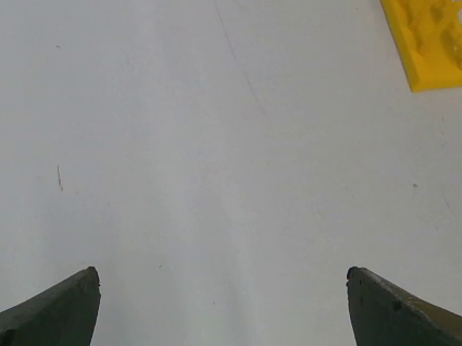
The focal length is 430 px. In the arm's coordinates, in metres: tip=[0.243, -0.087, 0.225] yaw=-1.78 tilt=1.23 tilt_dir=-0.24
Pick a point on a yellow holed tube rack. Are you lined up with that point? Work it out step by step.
Yellow holed tube rack: at (439, 59)
Going straight down, the gripper lands at: (205, 340)
Error right in the image ≈ 0.242 m
Error up in the image ≈ 0.285 m
Image right, in the arm's axes = (cos(yaw), sin(yaw)) = (cos(-1.78), sin(-1.78)) = (-0.208, -0.978)
Image up, in the arm's axes = (-sin(yaw), cos(yaw)) = (0.978, -0.208)
Move = error right * image right + error up * image up = 0.242 * (-0.208, -0.978) + 0.285 * (0.978, -0.208) = (0.228, -0.296) m
New position = tip + move = (0.243, -0.087) + (0.228, -0.296) = (0.471, -0.383) m
Length of the move = sqrt(0.228^2 + (-0.296)^2) = 0.374 m
Lined up (within 0.02 m)? 0.374 >= 0.02, so no
